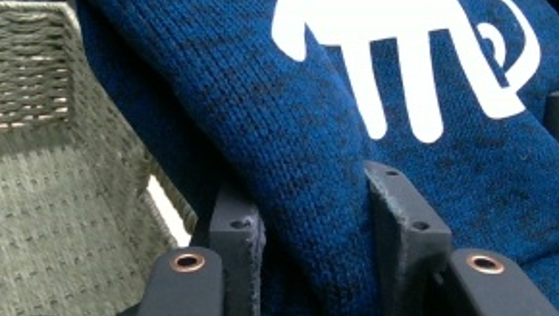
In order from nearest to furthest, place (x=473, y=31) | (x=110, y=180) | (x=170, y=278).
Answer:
(x=170, y=278) → (x=473, y=31) → (x=110, y=180)

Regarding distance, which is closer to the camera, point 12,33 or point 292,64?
point 292,64

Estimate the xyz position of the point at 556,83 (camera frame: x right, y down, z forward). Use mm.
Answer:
(122, -33, 185)

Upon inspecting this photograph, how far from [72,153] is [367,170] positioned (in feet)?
1.068

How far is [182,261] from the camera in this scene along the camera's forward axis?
0.225 feet

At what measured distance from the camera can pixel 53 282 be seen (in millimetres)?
275

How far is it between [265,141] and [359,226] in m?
0.026

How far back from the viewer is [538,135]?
14.7cm

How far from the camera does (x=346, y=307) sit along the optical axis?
81 mm

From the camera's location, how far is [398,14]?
0.432 ft

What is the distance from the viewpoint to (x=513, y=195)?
0.133 metres

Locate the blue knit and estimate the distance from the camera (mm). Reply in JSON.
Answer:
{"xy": [328, 131], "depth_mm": 85}

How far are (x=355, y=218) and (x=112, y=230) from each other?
0.276 meters

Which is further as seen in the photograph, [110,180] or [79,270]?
[110,180]

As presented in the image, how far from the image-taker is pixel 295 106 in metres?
0.083

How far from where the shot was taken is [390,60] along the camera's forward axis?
127 mm

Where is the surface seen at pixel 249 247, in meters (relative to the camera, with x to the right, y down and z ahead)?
(-0.005, 0.016, 0.074)
